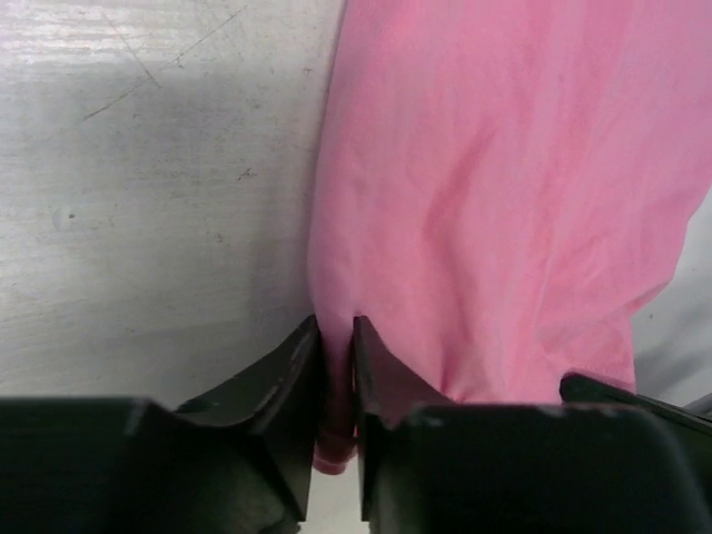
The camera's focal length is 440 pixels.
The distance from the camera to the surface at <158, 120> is 11 cm.
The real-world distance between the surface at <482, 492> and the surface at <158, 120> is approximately 11 cm.
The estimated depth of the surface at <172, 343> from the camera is 13 cm.
